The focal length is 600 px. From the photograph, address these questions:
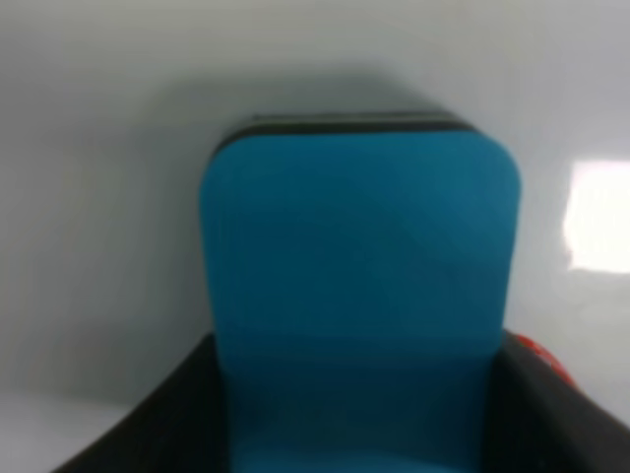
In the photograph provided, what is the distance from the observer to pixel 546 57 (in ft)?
0.352

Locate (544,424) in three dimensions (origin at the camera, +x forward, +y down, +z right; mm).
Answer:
(85, 26, 32)

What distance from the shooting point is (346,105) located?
0.108 meters

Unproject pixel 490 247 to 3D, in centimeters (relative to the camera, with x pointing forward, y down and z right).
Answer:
(9.2, 0.1, 2.6)

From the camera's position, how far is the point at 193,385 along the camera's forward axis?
95 millimetres

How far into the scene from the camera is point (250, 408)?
0.104m

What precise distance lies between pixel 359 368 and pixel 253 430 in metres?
0.023

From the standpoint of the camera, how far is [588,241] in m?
0.119

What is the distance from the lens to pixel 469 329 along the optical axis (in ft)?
0.322

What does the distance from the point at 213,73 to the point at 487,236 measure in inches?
2.16

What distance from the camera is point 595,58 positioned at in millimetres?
108

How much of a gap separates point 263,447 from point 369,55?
7.2 cm

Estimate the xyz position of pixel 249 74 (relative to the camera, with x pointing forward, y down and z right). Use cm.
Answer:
(10.6, -2.9, -1.3)

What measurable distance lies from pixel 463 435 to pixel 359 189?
49mm

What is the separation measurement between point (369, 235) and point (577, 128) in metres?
0.049

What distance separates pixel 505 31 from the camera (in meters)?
0.105

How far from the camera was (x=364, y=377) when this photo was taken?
102 mm
